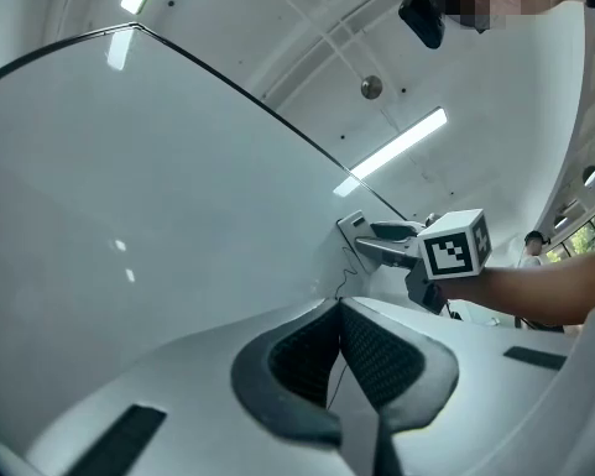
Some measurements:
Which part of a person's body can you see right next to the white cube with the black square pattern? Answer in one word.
Arm
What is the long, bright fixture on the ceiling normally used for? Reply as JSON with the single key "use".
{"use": "lighting the room"}
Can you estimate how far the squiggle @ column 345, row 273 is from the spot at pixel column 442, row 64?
2.859 meters
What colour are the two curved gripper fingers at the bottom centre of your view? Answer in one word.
Black
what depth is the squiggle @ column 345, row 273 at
0.294 meters
